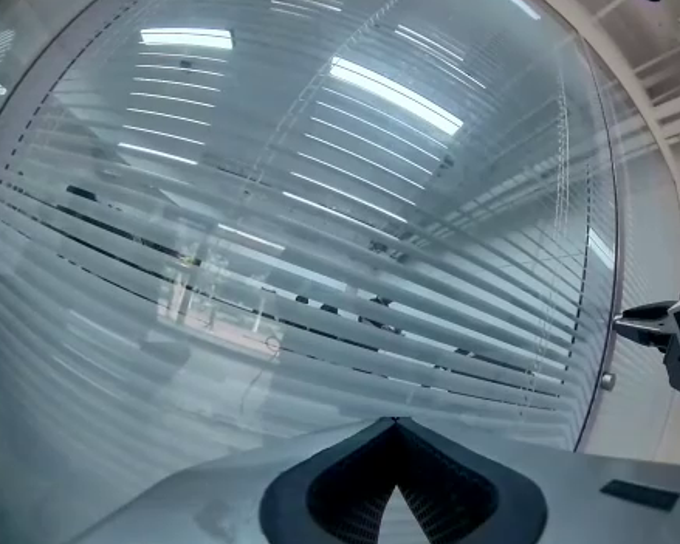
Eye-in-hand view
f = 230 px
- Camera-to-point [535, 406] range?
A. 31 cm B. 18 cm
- B
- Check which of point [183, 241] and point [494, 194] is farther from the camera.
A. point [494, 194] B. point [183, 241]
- A
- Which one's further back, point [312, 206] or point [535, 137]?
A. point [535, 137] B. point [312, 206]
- A
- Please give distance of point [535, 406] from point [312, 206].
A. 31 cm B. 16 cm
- A
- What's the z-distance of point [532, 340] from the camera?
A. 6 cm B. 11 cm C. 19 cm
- C
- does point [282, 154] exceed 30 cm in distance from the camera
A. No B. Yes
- A
